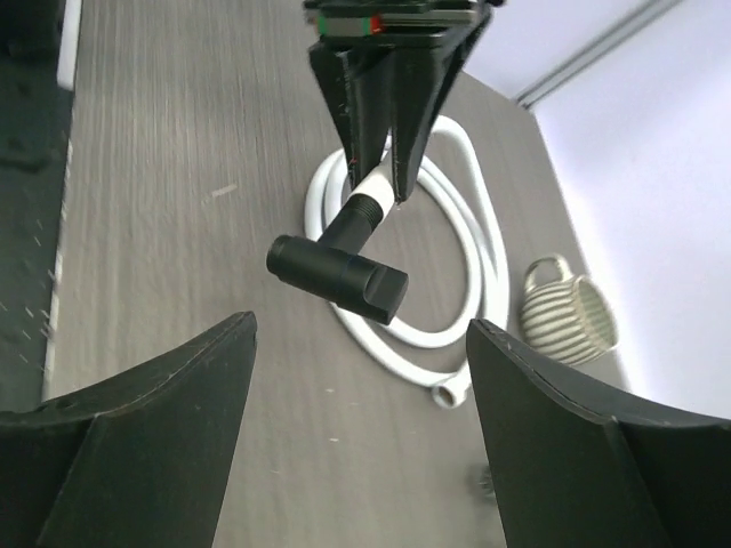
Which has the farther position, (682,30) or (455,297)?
(682,30)

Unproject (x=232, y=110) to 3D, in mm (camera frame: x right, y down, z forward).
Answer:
(-111, -135, 368)

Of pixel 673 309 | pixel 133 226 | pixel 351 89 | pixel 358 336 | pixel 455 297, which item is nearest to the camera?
pixel 351 89

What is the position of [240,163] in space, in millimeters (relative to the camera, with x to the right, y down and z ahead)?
(-100, -87, 353)

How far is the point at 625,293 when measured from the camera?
0.695 metres

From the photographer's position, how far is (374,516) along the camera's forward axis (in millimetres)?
314

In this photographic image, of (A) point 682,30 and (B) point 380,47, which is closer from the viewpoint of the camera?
(B) point 380,47

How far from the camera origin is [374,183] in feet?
0.767

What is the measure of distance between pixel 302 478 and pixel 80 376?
0.481 feet

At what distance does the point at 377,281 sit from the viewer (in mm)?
190

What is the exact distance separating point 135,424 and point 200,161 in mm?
292

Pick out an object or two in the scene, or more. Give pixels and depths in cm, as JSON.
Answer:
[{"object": "black T-shaped fitting", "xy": [337, 275], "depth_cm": 19.1}]

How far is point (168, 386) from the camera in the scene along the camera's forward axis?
8.6 centimetres

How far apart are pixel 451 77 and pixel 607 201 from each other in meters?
0.601

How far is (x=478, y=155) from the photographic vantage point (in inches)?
24.12

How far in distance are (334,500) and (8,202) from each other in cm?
26.5

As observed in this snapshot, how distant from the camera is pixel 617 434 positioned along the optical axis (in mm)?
59

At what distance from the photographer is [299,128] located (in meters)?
0.410
